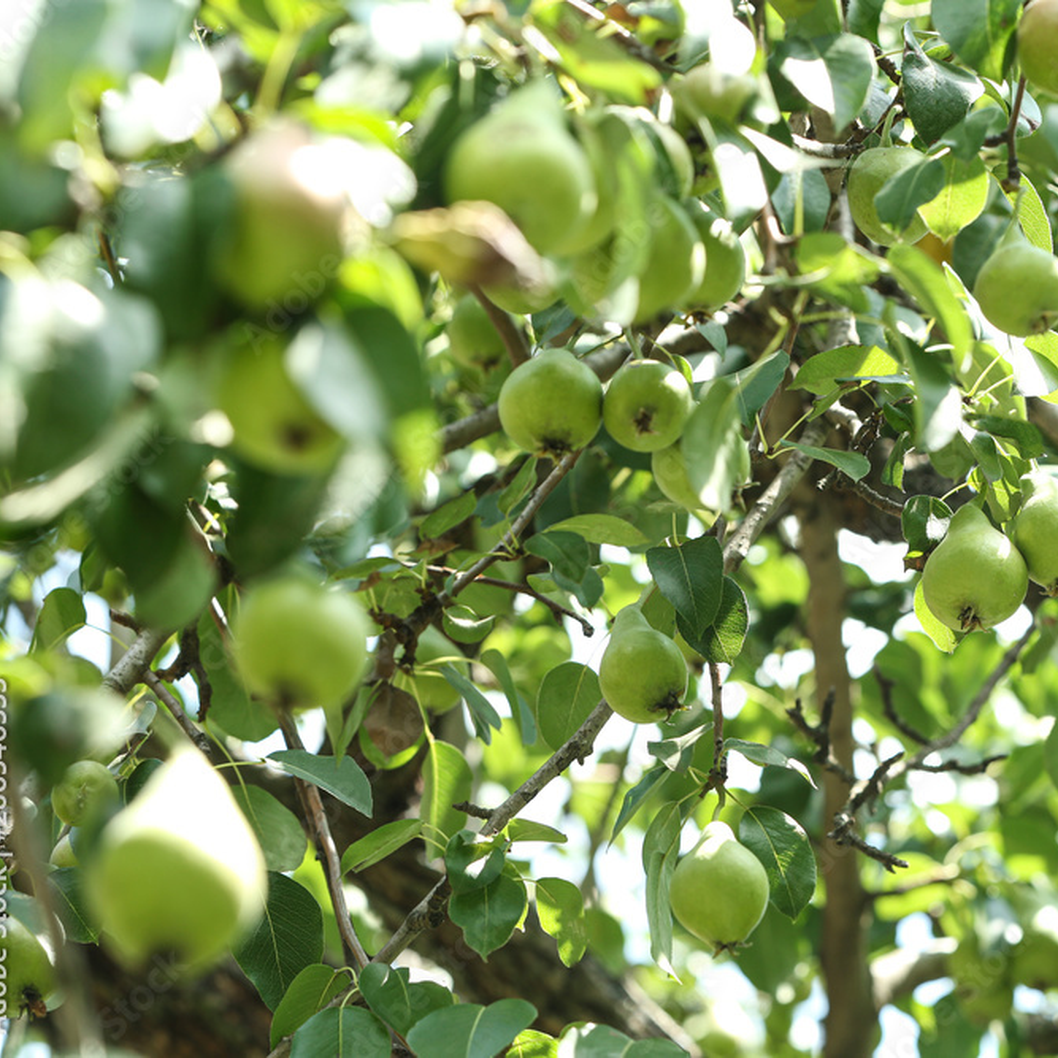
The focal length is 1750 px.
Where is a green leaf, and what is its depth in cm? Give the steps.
Position in the image: (660, 877)
Edges: (657, 965), (668, 805)
Span in the image = sqrt((668 - 657)**2 + (965 - 805)**2) = 160 px
Actual span ~ 8.5 cm
Distance from the camera = focal length * actual span / span in the image = 1750 * 8.5 / 160 = 93.0 cm
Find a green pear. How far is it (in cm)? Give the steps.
Position in the image: (178, 868)
Edges: (161, 950), (200, 754)
Span in the image = sqrt((200 - 161)**2 + (950 - 754)**2) = 200 px
Actual span ~ 6.6 cm
Distance from the camera = focal length * actual span / span in the image = 1750 * 6.6 / 200 = 57.8 cm
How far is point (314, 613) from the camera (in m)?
0.599
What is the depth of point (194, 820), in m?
0.582
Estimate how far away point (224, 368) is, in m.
0.568
